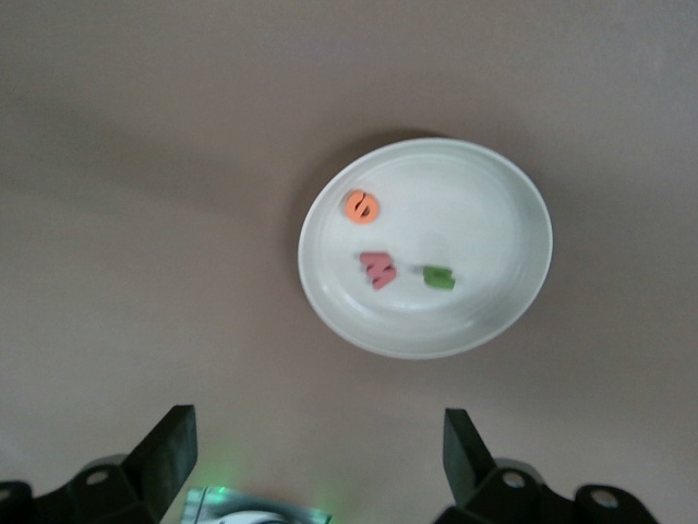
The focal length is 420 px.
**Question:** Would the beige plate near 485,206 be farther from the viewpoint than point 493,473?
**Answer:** yes

